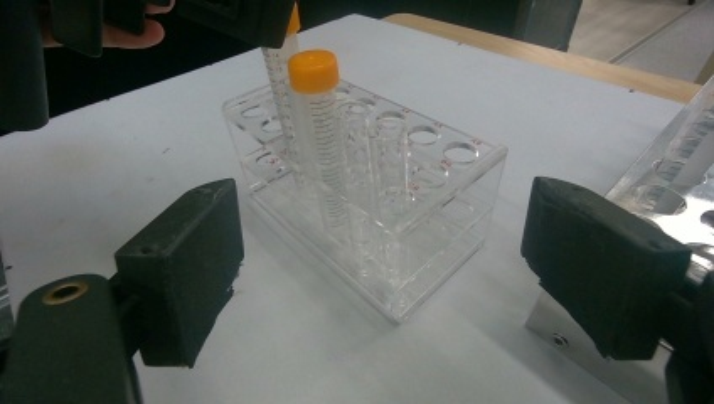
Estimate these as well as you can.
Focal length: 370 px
Please tell me the depth of the surface at (282, 110) as seen from the camera. Roughly is fine. Spell it out.
=> one hundred seventy-eight millimetres
Please tell me the depth of the surface at (335, 155) as seen from the camera. Roughly is fine. Spell it out.
=> one hundred seventy-nine millimetres
Please tell me the depth of the surface at (270, 340) as seen from the camera. Roughly is fine. Spell it out.
=> one hundred ninety-two millimetres
Please tell me the depth of the surface at (671, 47) as seen from the camera. Roughly is fine. Spell it out.
=> two thousand twenty-one millimetres
Please tell me the depth of the surface at (209, 372) as seen from the camera. Roughly is fine. Spell it out.
=> one hundred eighty-two millimetres
